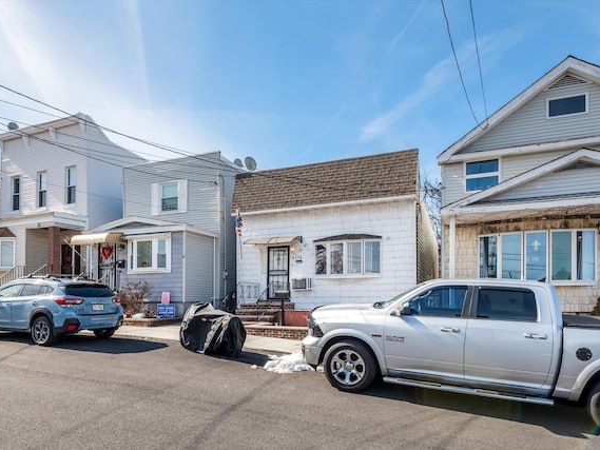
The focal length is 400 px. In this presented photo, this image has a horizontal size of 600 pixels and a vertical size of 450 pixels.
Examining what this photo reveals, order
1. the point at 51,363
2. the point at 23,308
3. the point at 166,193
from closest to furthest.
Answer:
the point at 51,363, the point at 23,308, the point at 166,193

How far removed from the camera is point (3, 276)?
59.2 feet

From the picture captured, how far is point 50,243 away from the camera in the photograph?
17469 mm

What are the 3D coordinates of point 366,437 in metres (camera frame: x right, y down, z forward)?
(0.73, 2.33, 4.39)

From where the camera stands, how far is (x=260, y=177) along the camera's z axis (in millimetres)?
15492

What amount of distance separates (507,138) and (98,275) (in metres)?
16.4

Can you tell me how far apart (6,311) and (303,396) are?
8.28 metres

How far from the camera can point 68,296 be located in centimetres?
926

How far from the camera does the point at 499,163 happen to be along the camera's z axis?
1242cm

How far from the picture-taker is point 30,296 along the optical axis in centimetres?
970

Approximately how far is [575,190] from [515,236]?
6.97 ft

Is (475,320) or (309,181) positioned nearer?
(475,320)

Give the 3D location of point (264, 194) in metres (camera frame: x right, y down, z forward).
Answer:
(-1.34, -1.14, 15.10)

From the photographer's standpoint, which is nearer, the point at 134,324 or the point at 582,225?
the point at 582,225

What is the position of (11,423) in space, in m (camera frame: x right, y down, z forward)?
(-3.28, 2.25, 4.63)

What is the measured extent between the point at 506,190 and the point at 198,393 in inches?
353

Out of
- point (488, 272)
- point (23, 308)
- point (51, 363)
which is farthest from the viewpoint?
point (488, 272)

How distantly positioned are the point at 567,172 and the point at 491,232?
2.58m

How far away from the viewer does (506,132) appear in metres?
12.6

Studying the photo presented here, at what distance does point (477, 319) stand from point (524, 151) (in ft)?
27.7

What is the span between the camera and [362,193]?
1335 cm

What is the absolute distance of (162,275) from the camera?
604 inches
